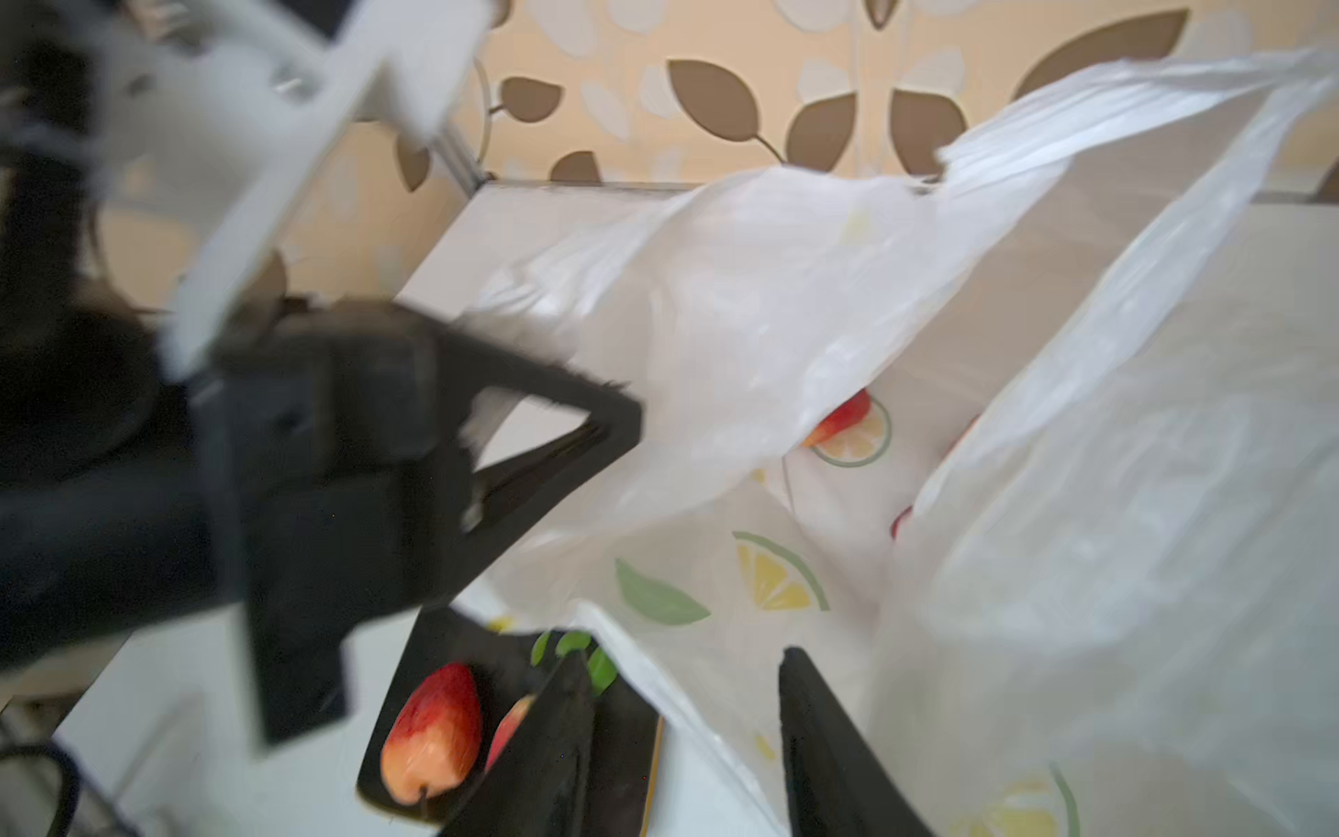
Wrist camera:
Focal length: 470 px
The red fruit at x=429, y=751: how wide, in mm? 55mm wide.
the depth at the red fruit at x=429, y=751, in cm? Its depth is about 27.6cm.
